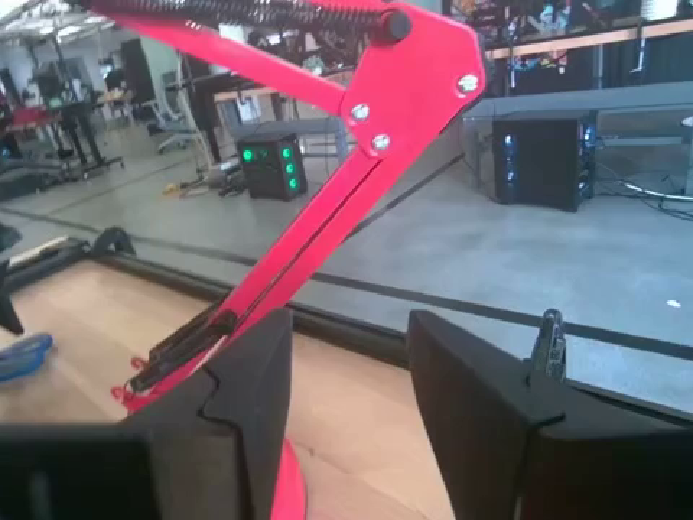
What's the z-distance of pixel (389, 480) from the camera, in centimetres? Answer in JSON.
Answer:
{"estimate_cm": 28.9}
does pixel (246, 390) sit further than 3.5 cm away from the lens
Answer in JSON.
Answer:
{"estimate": true}
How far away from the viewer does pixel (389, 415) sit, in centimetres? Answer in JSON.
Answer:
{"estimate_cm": 33.2}
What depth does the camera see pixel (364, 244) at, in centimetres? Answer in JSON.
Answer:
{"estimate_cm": 292.1}
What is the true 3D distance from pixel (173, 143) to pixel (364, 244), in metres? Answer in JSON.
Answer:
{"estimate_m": 2.904}
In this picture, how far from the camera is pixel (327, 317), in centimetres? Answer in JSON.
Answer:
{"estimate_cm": 45.6}
